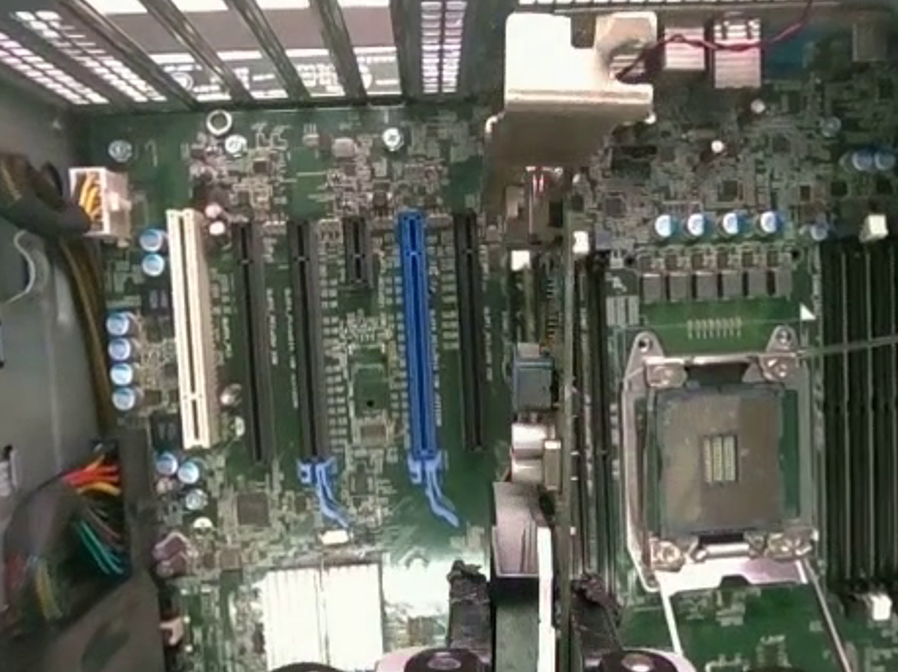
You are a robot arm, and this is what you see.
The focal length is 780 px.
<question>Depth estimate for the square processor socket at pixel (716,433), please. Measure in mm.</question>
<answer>303 mm</answer>
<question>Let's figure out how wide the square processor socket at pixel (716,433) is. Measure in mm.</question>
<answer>49 mm</answer>
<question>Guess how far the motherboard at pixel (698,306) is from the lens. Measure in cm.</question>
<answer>30.2 cm</answer>
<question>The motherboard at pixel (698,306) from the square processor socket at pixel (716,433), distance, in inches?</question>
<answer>2.0 in</answer>
